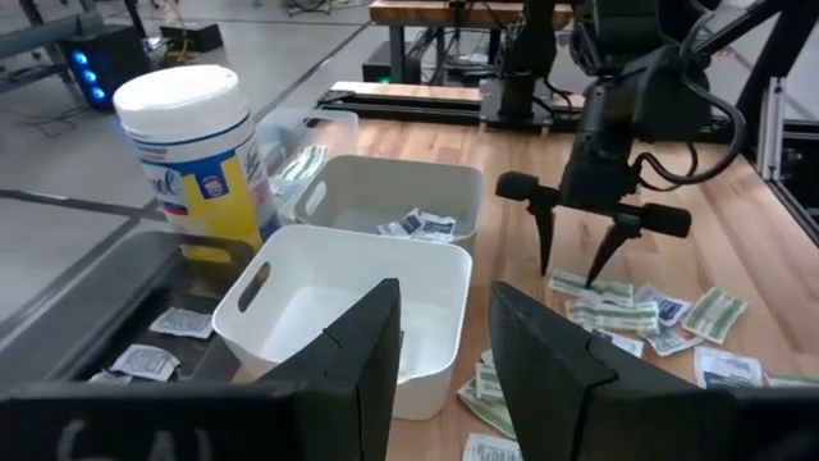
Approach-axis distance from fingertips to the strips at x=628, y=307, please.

268 mm along the approach axis.

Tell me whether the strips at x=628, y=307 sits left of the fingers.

no

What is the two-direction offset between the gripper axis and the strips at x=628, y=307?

It's 207 mm to the right and 156 mm down in the gripper's frame.

